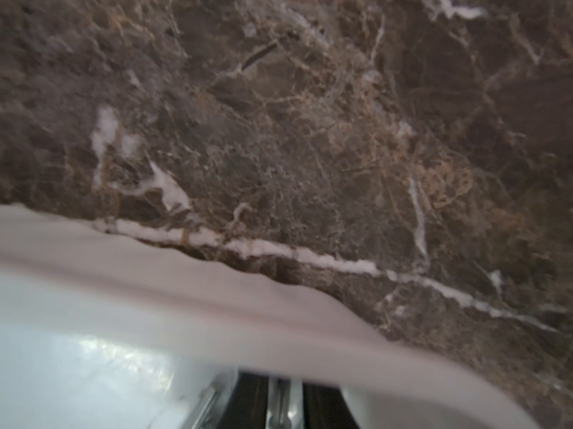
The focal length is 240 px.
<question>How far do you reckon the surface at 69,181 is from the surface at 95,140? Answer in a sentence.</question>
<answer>I'd say 16 mm.</answer>
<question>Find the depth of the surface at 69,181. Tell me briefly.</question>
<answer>About 85 mm.</answer>
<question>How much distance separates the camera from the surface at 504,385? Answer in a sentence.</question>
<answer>The surface at 504,385 sits about 123 mm away.</answer>
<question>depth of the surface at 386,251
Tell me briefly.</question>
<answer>Somewhere near 108 mm.</answer>
